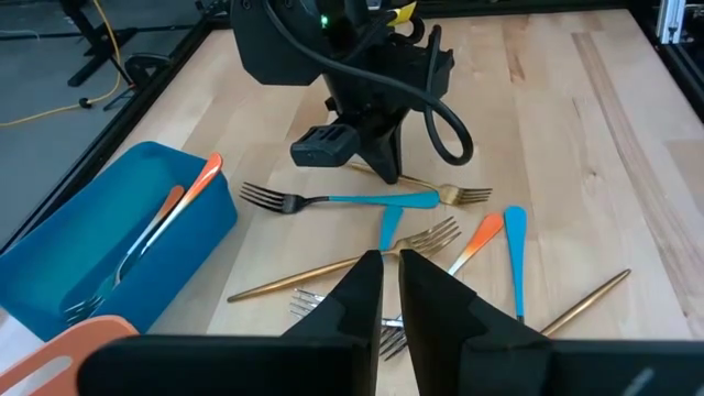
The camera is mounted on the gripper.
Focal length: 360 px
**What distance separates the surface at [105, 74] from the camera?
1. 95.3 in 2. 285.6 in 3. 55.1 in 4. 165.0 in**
1.

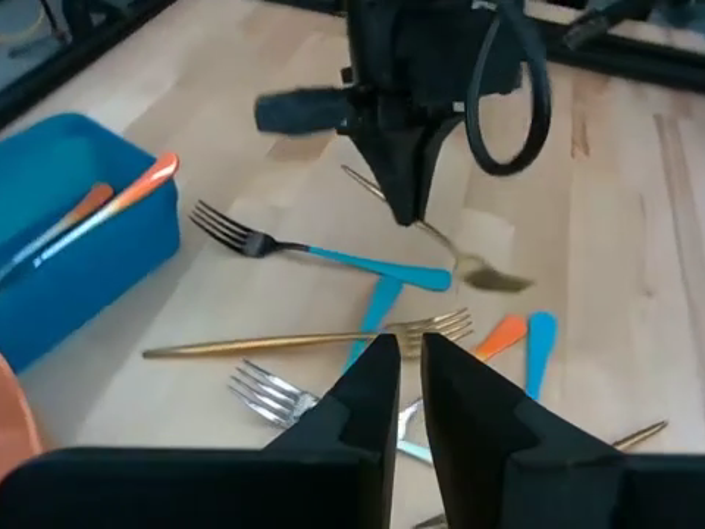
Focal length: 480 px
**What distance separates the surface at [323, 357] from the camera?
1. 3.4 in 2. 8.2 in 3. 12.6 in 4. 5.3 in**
3.

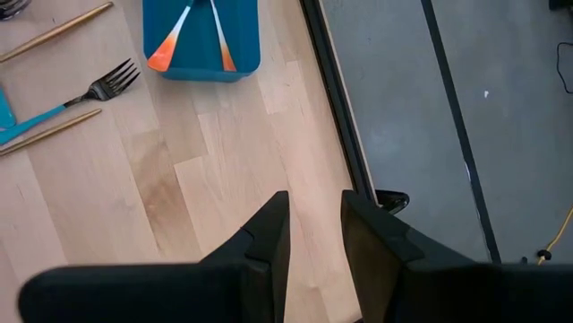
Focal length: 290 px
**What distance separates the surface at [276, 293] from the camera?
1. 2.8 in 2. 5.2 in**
1.

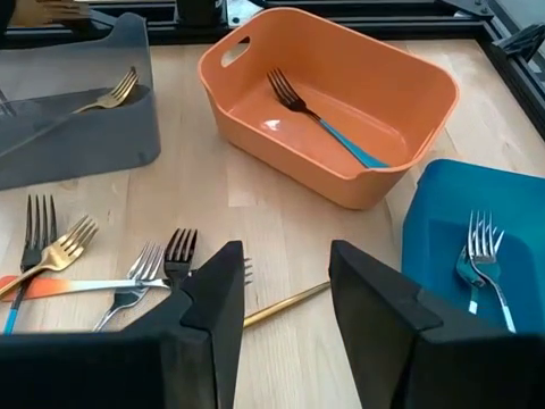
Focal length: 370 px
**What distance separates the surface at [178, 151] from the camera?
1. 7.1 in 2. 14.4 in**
2.

